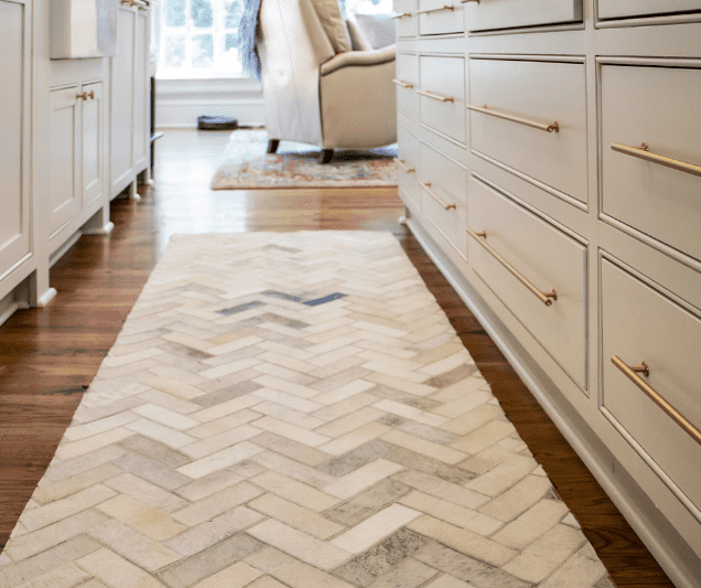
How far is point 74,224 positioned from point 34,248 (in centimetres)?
56

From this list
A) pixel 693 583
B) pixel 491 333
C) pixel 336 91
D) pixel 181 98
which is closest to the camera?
pixel 693 583

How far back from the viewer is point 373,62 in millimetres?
5389

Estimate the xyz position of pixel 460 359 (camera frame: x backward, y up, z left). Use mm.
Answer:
(-2099, -148, -250)

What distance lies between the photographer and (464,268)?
2418 millimetres

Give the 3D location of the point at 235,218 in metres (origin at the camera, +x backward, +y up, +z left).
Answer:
(-3.86, 0.32, 0.49)

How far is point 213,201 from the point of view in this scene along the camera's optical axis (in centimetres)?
430

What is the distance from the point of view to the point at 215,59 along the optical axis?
8.55 m

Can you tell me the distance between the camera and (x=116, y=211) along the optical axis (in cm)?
407

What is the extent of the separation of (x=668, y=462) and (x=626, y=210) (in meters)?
0.35

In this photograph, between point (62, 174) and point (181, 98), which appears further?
point (181, 98)

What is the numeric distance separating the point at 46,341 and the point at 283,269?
94 cm

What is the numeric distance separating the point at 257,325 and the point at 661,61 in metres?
1.40

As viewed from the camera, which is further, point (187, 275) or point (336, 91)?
point (336, 91)

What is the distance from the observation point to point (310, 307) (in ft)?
8.28

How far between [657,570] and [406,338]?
1090 mm

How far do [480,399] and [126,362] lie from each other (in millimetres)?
791

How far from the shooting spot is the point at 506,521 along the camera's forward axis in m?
1.35

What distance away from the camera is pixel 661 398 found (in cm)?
113

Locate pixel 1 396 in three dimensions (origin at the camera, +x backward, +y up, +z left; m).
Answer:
(-1.85, -0.21, 0.72)

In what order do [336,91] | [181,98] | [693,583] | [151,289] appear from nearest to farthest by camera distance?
[693,583] → [151,289] → [336,91] → [181,98]

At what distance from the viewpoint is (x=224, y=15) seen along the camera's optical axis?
27.6 feet

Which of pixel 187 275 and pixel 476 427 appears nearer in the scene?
pixel 476 427
